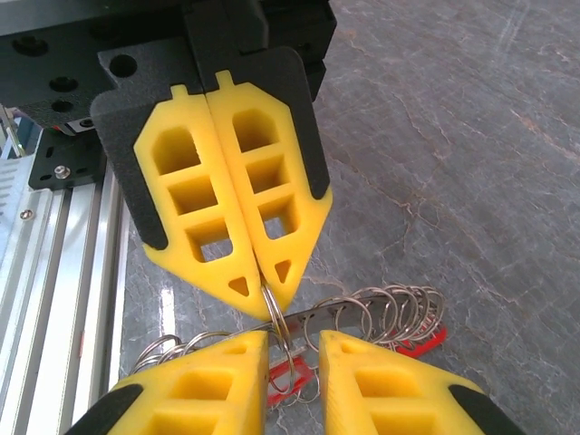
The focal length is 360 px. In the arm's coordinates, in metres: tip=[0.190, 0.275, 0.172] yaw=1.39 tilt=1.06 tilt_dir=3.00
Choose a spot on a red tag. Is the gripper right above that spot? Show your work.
Red tag: at (275, 396)
Going straight down, the gripper lands at: (310, 413)
Offset right in the picture ≈ -0.022 m
Offset up in the picture ≈ 0.009 m
Picture right, in the arm's axes = (cos(yaw), sin(yaw)) = (cos(1.39), sin(1.39)) = (0.180, 0.984)
Picture up, in the arm's axes = (-sin(yaw), cos(yaw)) = (-0.984, 0.180)
Move = offset right × picture right + offset up × picture up = -0.022 × (0.180, 0.984) + 0.009 × (-0.984, 0.180) = (-0.013, -0.020) m
New position = tip + move = (0.190, 0.275) + (-0.013, -0.020) = (0.177, 0.255) m
Length of the move = √((-0.013)² + (-0.020)²) = 0.024 m
Lined up (within 0.02 m)? 0.024 ≥ 0.02, so no
